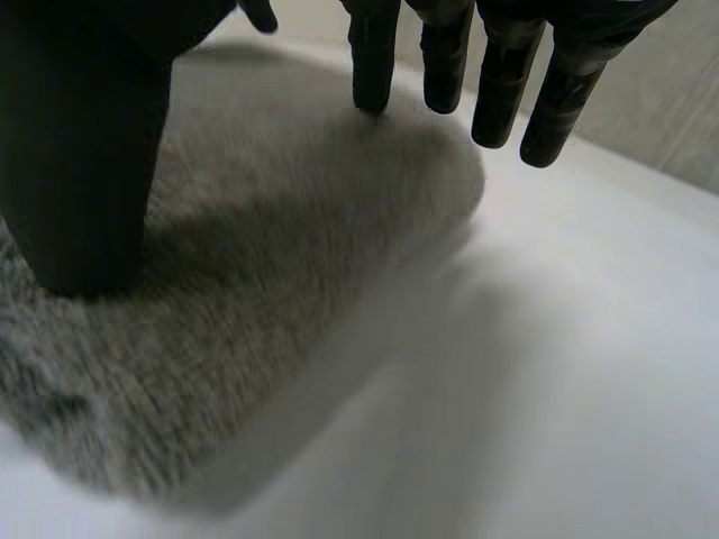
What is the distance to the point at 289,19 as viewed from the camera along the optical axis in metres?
0.73

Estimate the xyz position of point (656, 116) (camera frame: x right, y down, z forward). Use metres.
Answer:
(0.355, -0.177, 0.517)

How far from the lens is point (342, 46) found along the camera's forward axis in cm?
80.8

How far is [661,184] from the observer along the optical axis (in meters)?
0.49

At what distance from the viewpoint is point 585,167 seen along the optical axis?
1.622 feet

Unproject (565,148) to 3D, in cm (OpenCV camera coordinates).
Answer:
(25.7, -14.4, 53.9)

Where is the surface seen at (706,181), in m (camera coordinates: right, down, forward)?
(0.396, -0.096, 0.495)

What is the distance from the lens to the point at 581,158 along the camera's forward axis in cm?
51.8

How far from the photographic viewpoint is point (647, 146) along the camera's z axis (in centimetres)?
52.9

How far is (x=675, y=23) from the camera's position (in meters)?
0.48

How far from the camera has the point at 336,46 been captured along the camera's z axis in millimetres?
797

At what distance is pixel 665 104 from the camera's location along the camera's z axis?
50.8 centimetres
